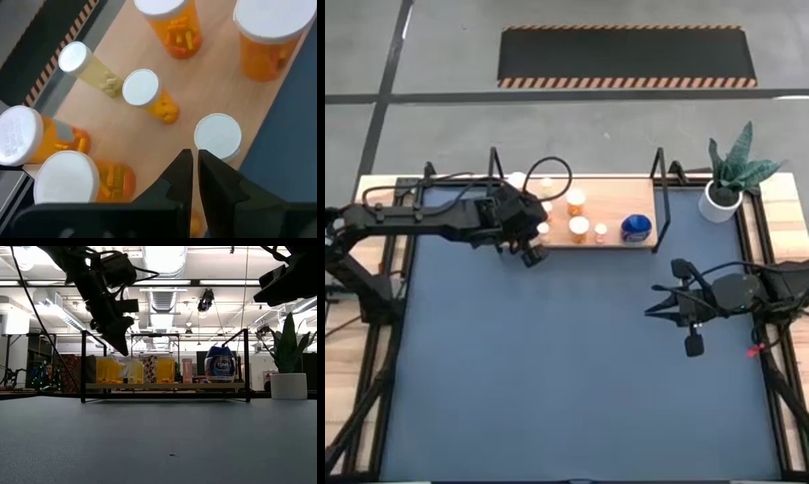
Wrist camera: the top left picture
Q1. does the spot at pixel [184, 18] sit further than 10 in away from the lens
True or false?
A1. False.

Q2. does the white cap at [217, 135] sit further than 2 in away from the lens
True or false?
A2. True.

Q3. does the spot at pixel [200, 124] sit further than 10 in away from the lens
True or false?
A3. False.

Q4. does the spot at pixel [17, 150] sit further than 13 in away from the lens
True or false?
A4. False.

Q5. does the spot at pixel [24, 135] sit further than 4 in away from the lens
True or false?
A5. True.

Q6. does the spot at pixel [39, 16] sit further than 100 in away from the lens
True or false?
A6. False.

